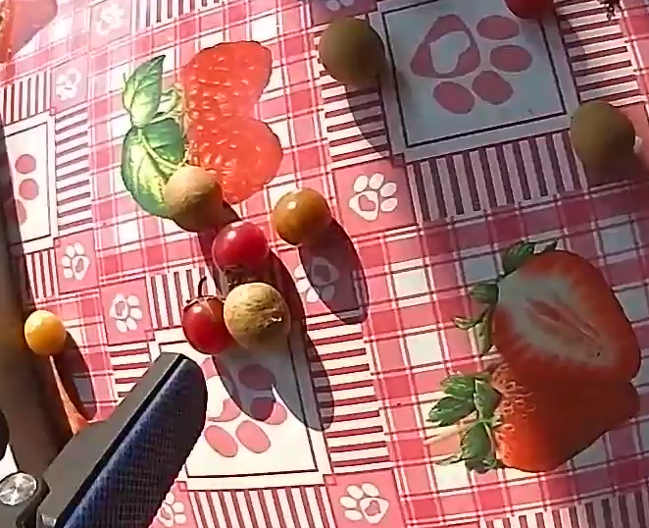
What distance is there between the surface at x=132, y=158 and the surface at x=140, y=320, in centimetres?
7.4
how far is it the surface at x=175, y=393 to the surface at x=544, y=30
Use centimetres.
19.3
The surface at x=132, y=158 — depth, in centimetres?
27.1
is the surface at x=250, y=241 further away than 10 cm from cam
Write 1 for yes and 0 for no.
1
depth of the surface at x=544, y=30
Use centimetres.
21.3
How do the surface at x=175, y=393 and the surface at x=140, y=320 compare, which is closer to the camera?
surface at x=175, y=393
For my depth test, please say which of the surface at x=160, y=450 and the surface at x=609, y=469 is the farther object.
surface at x=609, y=469
